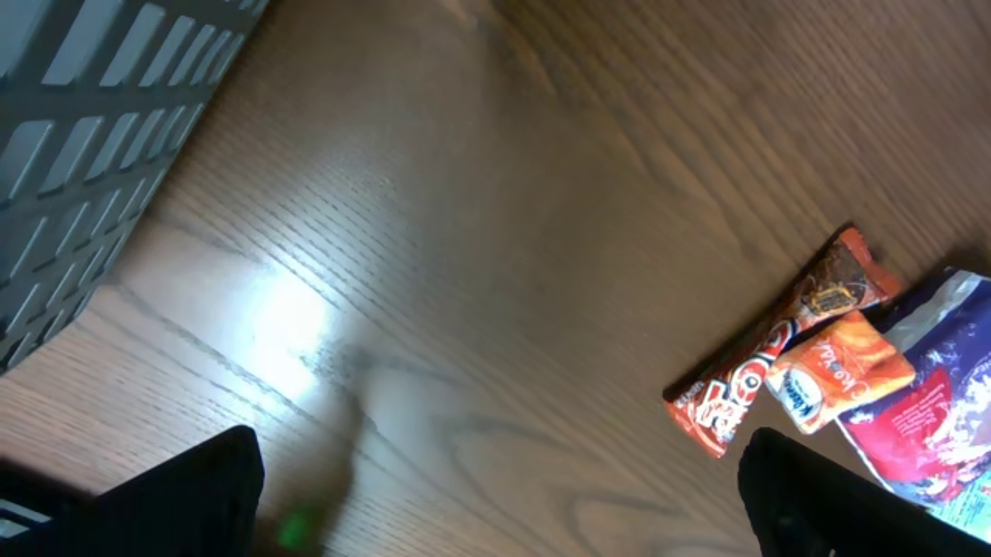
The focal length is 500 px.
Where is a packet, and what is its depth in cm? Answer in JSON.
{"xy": [841, 283], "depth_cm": 32.4}
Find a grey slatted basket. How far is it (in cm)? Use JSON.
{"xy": [115, 64], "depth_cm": 13.6}
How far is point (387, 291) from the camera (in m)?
0.316
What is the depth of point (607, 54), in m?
0.290
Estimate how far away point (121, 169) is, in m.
0.183
